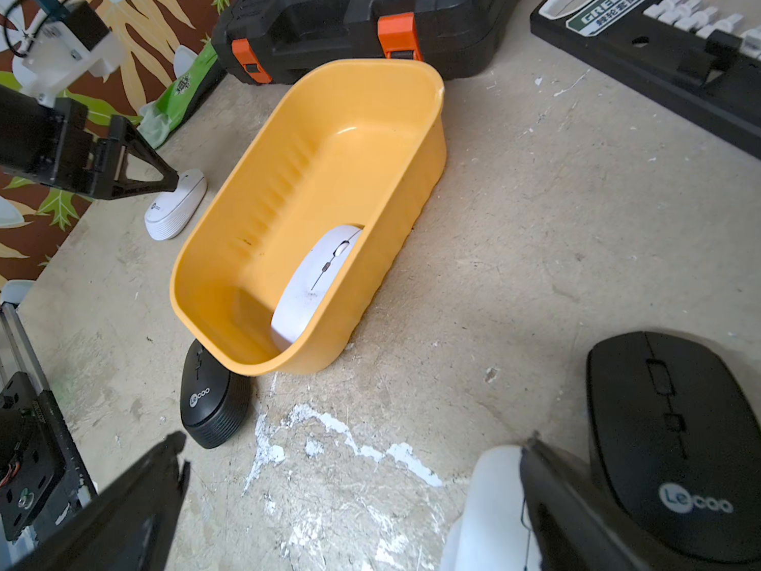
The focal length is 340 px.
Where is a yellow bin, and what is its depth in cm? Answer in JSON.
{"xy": [342, 160], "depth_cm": 34.9}
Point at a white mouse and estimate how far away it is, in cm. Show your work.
Position in the image: (169, 213)
Endpoints: (151, 237), (200, 171)
Size in the image = √((200 - 151)² + (237 - 171)²) = 82 px
Real size ≈ 9.7 cm
Distance = focal length · real size / size in the image = 340 · 9.7 / 82 = 40.2 cm
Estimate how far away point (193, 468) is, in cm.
27.9
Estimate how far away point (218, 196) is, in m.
0.309
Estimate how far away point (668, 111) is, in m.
0.224
